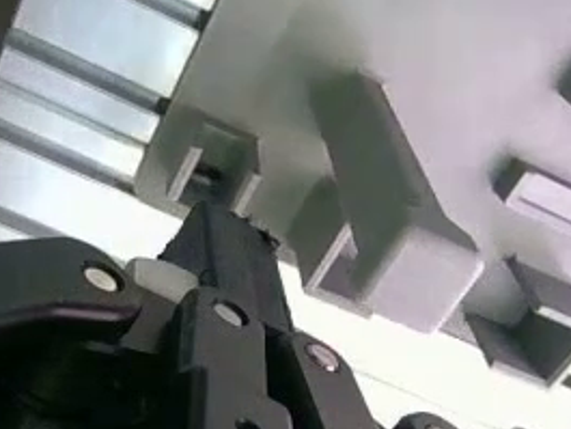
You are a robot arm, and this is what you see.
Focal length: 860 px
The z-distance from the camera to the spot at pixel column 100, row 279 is 4 in.
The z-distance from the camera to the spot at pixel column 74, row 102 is 14 in.
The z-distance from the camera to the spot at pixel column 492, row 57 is 14 in.
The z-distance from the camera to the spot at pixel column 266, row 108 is 14 in.
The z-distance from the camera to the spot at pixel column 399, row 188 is 10 in.
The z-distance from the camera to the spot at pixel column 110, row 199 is 15 in.
